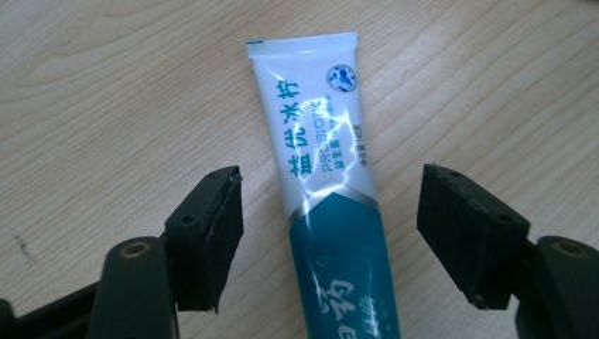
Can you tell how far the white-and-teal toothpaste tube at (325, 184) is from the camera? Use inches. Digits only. 4.4
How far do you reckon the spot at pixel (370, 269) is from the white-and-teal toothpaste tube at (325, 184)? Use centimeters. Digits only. 3.4
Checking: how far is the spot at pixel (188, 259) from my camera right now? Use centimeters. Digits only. 6.8
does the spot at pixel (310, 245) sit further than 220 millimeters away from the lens No
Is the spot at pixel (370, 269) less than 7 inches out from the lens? Yes
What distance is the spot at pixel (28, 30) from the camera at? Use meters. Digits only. 0.146
